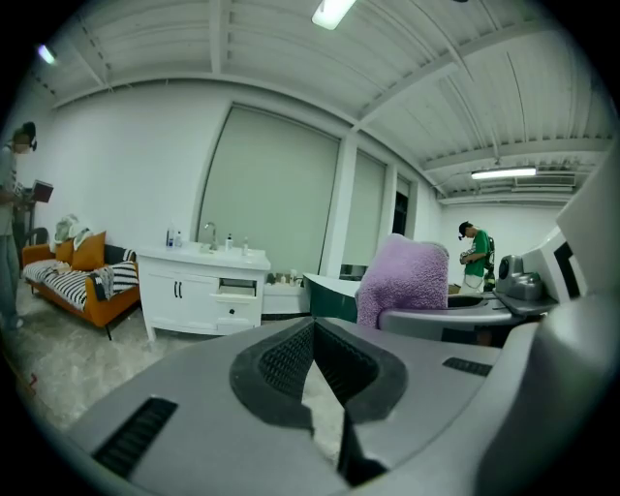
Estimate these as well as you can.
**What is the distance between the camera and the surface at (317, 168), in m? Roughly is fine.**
around 1.8 m

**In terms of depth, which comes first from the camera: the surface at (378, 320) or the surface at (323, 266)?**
the surface at (378, 320)

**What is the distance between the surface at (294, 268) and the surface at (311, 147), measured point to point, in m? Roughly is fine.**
around 1.6 m

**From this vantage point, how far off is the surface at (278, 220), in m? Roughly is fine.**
around 1.7 m

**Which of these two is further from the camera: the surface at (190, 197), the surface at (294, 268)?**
the surface at (294, 268)

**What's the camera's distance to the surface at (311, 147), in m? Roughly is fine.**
around 1.7 m

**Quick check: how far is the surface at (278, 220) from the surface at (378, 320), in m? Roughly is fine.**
around 1.7 m

